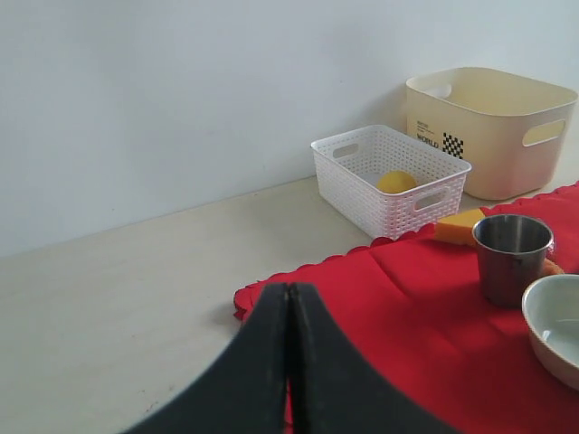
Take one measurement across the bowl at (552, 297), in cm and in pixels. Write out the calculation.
Actual span ≈ 9.3 cm
Edges: (550, 276), (550, 372)
Span in the image = 372 - 276 = 96 px
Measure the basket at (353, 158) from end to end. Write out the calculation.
Actual span ≈ 22.3 cm
Edges: (313, 152), (452, 213)
Span in the image = √((452 - 313)² + (213 - 152)²) = 152 px
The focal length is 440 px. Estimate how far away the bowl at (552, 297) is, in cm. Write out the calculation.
Distance = focal length × actual span / span in the image = 440 × 9.3 / 96 = 42.6 cm
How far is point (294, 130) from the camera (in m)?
0.753
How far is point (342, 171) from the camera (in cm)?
64.0
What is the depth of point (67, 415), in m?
0.427
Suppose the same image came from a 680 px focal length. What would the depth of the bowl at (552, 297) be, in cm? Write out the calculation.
Distance = focal length × actual span / span in the image = 680 × 9.3 / 96 = 65.9 cm
